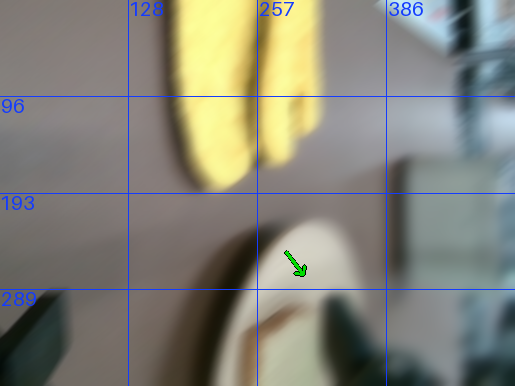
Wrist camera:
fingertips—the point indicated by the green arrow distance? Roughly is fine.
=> Approx. 336 millimetres.
